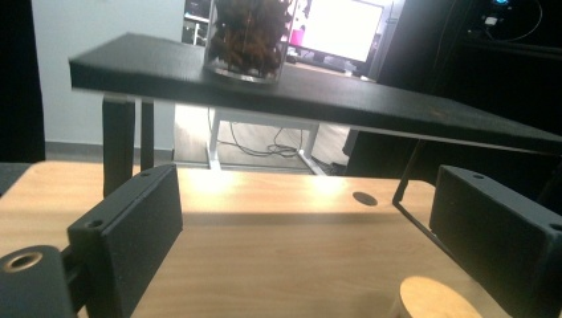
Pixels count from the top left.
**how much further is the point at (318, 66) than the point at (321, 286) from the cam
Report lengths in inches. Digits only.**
61.9

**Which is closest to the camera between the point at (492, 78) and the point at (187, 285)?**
point at (187, 285)

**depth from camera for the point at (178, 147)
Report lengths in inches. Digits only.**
77.9

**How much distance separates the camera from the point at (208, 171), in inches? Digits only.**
17.1

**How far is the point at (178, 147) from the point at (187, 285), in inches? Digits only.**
73.1

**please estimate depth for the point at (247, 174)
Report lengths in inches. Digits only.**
17.9

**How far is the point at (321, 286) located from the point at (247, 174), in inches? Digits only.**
9.0

